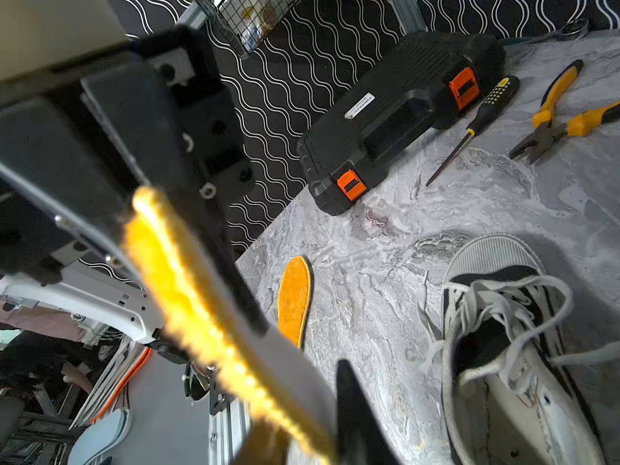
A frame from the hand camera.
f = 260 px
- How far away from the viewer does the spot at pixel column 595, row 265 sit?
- Approx. 0.230 metres
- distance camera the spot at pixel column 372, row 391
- Approx. 0.298 metres
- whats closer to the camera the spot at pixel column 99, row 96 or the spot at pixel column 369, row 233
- The spot at pixel column 99, row 96
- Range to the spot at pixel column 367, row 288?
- Approx. 0.378 metres
